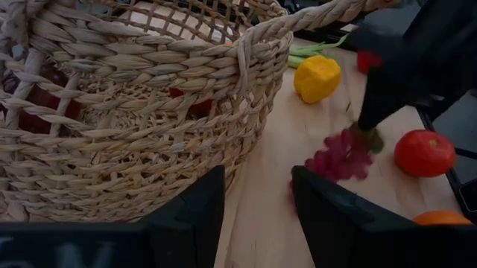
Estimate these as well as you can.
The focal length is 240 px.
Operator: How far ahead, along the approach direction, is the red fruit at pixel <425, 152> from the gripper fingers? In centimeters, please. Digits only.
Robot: 23.3
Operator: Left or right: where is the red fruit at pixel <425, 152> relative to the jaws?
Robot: right
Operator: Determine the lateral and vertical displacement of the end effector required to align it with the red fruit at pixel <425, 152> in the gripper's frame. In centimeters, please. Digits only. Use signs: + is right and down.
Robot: 26.6, 8.9
